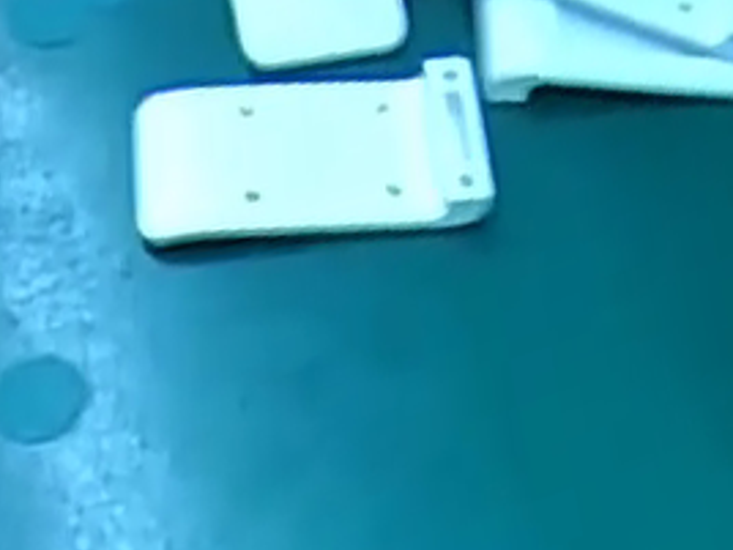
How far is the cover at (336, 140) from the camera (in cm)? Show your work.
Edges: (132, 169), (487, 140)
True size ~ 5.8 cm
Apparent size = sqrt((487 - 132)**2 + (169 - 140)**2) = 356 px
Focal length ~ 1760 px
Distance from the camera = focal length * true size / apparent size = 1760 * 5.8 / 356 = 28.7 cm
